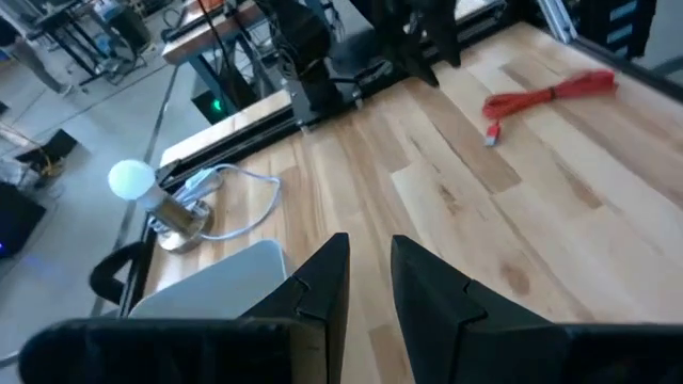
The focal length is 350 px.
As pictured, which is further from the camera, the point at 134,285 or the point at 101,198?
the point at 101,198

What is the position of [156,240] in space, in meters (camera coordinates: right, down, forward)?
(-0.319, 0.078, 0.584)

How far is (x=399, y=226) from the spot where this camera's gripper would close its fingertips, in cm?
31.3

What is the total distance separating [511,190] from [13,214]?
379.0 cm

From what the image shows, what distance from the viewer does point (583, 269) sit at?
1.012 ft

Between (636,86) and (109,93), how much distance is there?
5604 mm

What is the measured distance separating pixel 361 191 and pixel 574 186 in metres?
0.249

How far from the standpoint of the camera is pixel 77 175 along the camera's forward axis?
3.306 meters

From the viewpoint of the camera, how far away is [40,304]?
86.55 inches

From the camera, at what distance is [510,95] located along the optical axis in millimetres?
463

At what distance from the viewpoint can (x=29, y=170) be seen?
3468 mm

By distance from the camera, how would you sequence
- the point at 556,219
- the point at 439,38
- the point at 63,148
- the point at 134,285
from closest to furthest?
the point at 556,219 → the point at 439,38 → the point at 134,285 → the point at 63,148

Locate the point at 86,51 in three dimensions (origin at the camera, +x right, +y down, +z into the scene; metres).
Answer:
(-3.467, -1.932, 4.609)

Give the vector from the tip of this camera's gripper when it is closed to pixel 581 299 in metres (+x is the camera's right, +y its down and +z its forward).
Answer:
(0.194, 0.071, 0.184)

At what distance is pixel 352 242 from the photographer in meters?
0.430

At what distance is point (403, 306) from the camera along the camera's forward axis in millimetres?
90

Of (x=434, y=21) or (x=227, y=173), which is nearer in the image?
(x=434, y=21)

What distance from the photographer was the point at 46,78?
14.919 ft

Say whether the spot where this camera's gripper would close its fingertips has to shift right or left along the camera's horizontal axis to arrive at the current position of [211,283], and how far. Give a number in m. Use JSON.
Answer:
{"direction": "left", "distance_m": 0.160}

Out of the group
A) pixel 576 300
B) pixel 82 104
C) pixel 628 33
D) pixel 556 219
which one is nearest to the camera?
pixel 576 300

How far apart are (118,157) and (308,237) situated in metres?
3.418

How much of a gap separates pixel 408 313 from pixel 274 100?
710mm

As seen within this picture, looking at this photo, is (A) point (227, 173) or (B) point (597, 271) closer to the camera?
(B) point (597, 271)

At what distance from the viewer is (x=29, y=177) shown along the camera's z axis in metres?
3.381

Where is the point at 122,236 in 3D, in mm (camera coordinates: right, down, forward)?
(-1510, 282, 2333)

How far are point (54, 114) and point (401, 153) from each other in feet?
18.714

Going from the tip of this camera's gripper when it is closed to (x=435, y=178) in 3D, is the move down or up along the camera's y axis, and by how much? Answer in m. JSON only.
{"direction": "up", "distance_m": 0.040}
